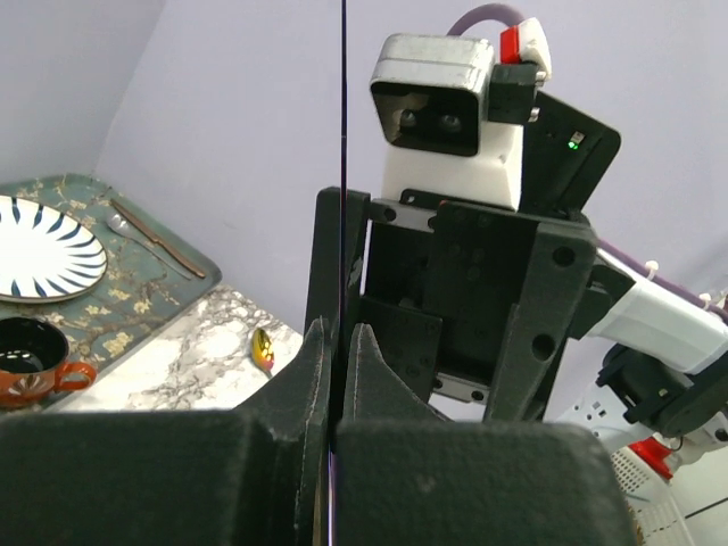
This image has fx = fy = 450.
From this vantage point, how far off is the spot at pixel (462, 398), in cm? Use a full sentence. The spot at pixel (462, 398) lies at roughly 21.0 centimetres from the camera.
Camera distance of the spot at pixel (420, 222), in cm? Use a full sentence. The estimated depth of the spot at pixel (420, 222) from the camera is 19.0 centimetres.
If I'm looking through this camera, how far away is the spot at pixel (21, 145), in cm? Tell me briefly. The depth of the spot at pixel (21, 145) is 61.8 centimetres.
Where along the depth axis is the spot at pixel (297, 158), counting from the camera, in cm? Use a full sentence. From the viewpoint of this photo, the spot at pixel (297, 158) is 73.4 centimetres away.
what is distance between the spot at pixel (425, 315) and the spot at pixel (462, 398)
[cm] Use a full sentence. Measured point to point, the spot at pixel (425, 315) and the spot at pixel (462, 398) are 4.6 centimetres apart.
